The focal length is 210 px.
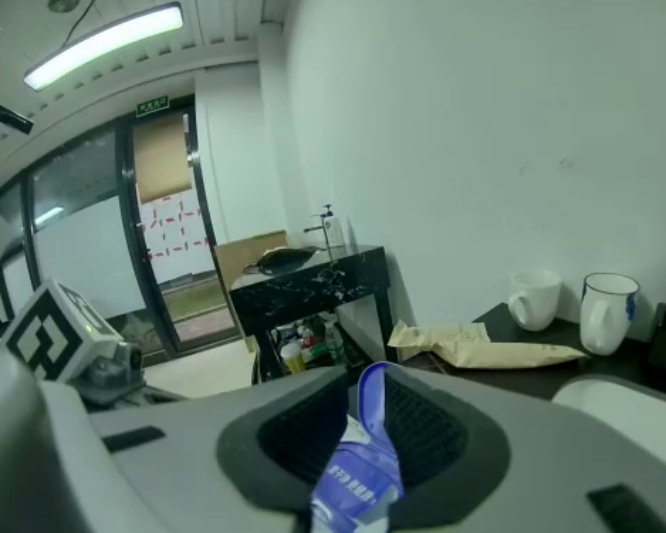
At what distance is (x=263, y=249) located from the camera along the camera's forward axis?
5.895 feet

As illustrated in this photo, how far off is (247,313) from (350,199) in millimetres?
607

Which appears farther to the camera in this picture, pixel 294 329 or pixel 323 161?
pixel 294 329

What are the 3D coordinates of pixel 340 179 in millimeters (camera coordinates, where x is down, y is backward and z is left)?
(-401, -952, -27)

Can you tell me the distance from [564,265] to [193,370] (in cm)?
242.4

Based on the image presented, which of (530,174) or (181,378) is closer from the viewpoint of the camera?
(530,174)

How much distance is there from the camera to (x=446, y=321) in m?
0.525

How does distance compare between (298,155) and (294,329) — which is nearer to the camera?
(294,329)

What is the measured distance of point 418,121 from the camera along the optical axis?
16.86 inches

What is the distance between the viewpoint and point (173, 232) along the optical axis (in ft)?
6.159

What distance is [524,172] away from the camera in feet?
0.799

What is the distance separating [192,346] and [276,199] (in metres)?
1.725

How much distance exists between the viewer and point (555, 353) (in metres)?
0.176

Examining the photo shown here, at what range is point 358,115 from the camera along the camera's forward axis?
661 mm

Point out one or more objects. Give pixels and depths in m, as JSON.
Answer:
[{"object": "lid", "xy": [372, 394], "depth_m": 0.208}]

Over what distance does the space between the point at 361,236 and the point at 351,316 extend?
2.082ft

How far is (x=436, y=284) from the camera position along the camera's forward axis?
53.0 centimetres

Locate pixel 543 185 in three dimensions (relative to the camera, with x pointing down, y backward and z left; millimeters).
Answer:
(-125, -220, -313)
